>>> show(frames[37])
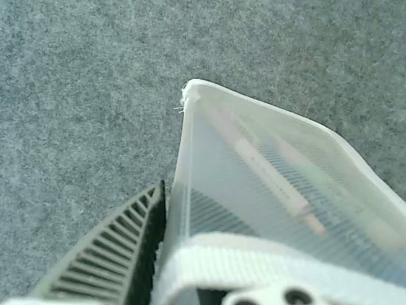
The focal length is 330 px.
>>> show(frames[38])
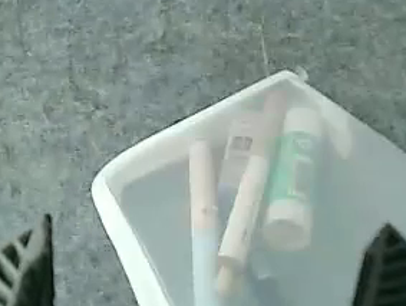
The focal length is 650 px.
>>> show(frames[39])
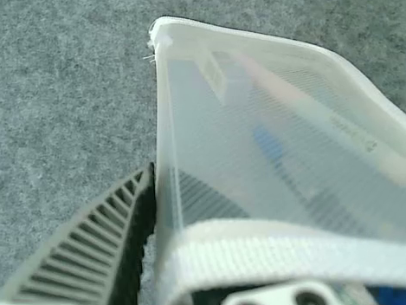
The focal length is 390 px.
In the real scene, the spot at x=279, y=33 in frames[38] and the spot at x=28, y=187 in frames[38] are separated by 165 millimeters, point to point.
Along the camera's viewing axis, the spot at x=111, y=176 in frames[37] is 249 millimeters out.
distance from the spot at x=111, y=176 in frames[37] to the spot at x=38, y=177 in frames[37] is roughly 52 millimeters
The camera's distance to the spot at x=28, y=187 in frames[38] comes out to 337 millimeters.
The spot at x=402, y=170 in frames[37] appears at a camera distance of 273 millimeters.
